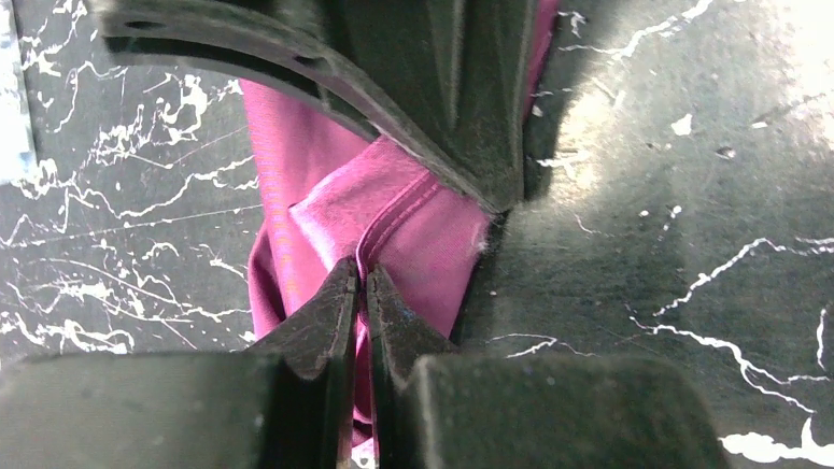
Query: Robot self-check: advance 1 cm in gripper direction; still short of the purple cloth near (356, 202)?
Result: yep
Query: What left-right shift would put the TCP in line with the purple cloth?
Result: left by 0.2 cm
